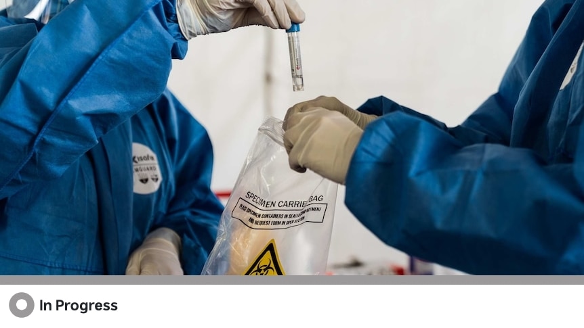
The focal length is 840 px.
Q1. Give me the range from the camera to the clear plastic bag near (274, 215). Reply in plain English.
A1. In camera coordinates, the clear plastic bag near (274, 215) has a depth of 112.6 centimetres.

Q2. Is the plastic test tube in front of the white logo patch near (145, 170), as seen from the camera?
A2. Yes

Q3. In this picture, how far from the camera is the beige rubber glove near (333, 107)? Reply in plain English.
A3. The distance from the camera to the beige rubber glove near (333, 107) is 111.1 centimetres.

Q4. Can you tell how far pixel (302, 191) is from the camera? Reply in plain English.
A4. In camera coordinates, pixel (302, 191) has a depth of 114.5 centimetres.

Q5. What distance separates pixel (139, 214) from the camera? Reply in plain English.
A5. The scene depth at pixel (139, 214) is 146.8 centimetres.

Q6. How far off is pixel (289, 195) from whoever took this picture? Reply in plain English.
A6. Pixel (289, 195) appears at a camera distance of 114.2 centimetres.

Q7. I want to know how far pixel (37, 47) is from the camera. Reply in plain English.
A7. Along the camera's viewing axis, pixel (37, 47) is 104.1 centimetres out.

